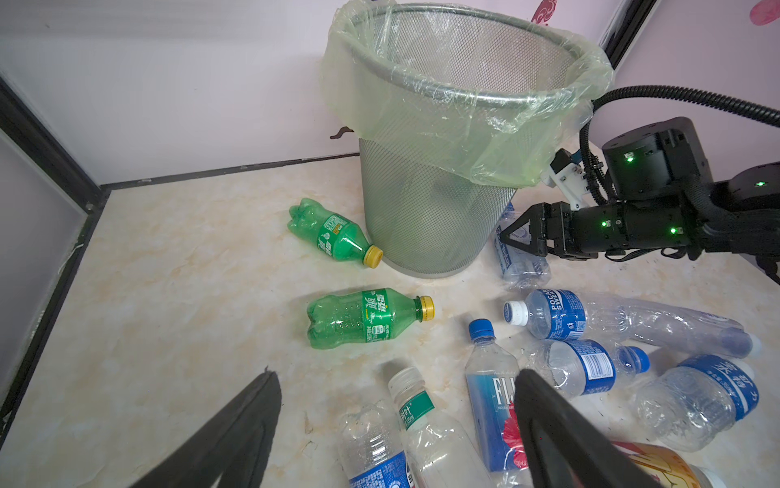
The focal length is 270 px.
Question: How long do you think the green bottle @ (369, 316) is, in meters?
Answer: Looks like 0.155 meters.

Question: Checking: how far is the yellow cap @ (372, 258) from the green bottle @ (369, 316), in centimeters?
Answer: Around 9.4 centimeters, point to point.

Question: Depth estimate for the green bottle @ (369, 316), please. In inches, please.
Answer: Roughly 12.9 inches.

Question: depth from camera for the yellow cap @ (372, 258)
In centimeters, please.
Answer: Close to 40.2 centimeters.

